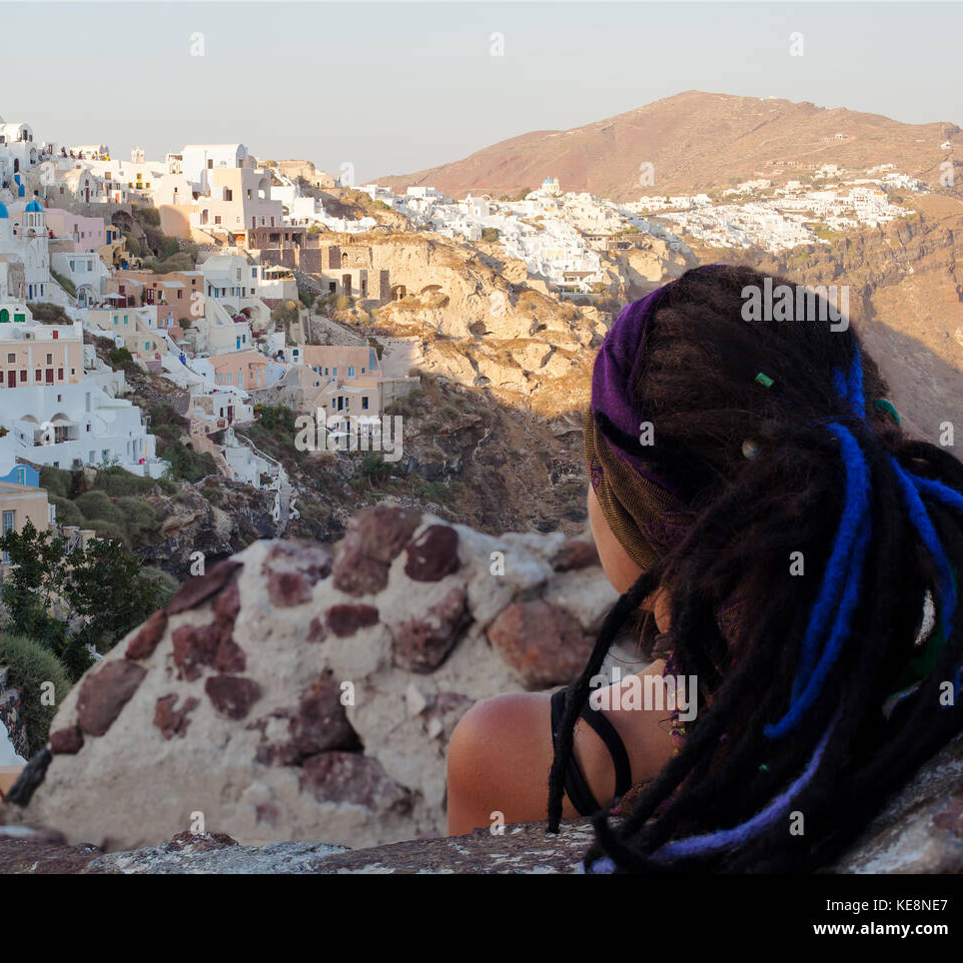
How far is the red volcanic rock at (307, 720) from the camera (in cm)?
232.8
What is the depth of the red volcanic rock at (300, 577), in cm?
238.5
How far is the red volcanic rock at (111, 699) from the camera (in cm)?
236.5
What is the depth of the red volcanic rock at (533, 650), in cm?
225.4
